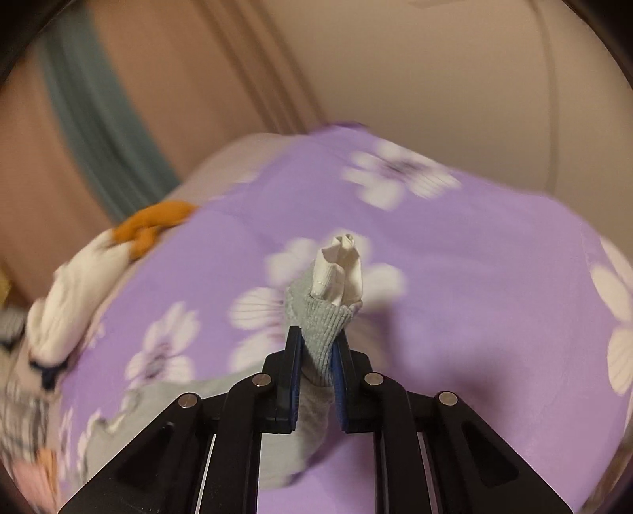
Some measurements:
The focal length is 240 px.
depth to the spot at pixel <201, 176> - 98 cm
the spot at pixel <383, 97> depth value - 83 cm
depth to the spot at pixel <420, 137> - 84 cm
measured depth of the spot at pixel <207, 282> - 44 cm
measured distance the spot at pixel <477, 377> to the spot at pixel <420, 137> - 99 cm
